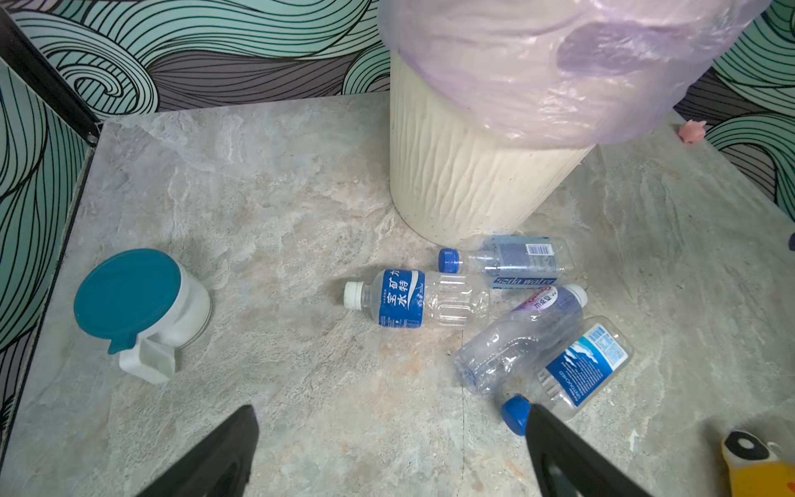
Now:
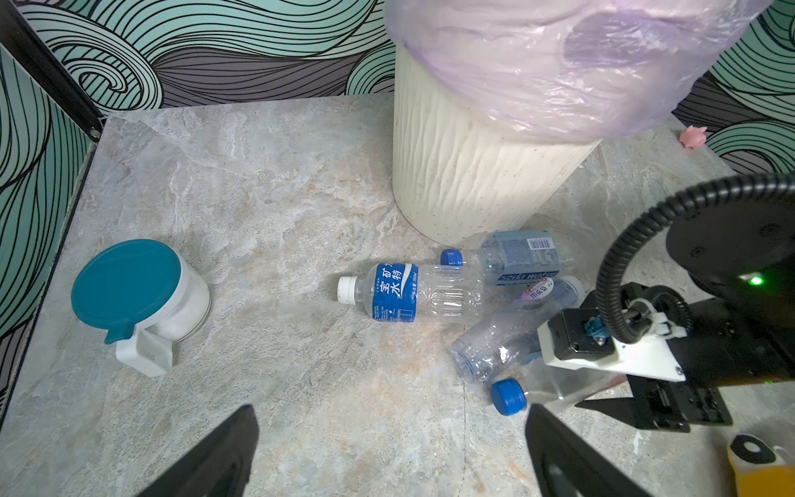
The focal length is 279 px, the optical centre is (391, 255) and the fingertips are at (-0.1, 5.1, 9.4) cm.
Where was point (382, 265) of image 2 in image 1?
[388, 274]
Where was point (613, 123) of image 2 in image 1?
[606, 129]
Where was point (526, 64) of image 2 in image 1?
[519, 74]
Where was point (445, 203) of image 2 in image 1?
[442, 206]
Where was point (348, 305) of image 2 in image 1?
[349, 309]
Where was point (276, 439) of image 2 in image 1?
[279, 442]
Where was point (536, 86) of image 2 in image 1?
[529, 96]
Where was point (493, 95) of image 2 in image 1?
[487, 103]
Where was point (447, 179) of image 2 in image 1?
[444, 183]
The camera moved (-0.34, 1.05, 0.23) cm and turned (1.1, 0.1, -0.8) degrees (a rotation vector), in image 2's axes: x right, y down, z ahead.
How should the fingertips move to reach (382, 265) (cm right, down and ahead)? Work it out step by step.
Same point in image 1: (388, 274)
Lens distortion: small, but non-square pixels can throw off triangulation
Depth by eye ≈ 31.4 cm
Right of the camera = (x - centre x) * depth / focal length = (382 - 391) * 31.4 / 279 = -1.0 cm
Down from the camera = (y - centre y) * depth / focal length = (265 - 255) * 31.4 / 279 = 1.1 cm
From the fingertips = (right, down, depth) - fingertips = (-1.0, 1.1, 31.4) - (-0.1, 5.1, 9.4) = (-0.9, -4.0, 22.0) cm
Is that point where the fingertips would close? no
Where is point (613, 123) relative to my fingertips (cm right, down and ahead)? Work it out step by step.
Same point in image 1: (606, 129)
Lens distortion: small
Without the rotation = (606, 129) rotated by (-1.1, -0.1, 0.8) degrees = (605, 139)
Disparity in y = 139 - 123 = 16 px
Pixels from centre = 139 - 255 = -116 px
Depth = (focal length * move down - pixels from centre * move ahead) / disparity = (279 * 1.05 - (-116) * 0.23) / 16 = (292.95 - (-26.68)) / 16 = 319.63 / 16 = 20.0 cm
Right of the camera ≈ 15.9 cm
Down from the camera ≈ -8.9 cm
From the fingertips = (right, down, depth) - fingertips = (15.9, -8.9, 20.0) - (-0.1, 5.1, 9.4) = (16.0, -14.0, 10.6) cm
Is that point where the fingertips would close? no
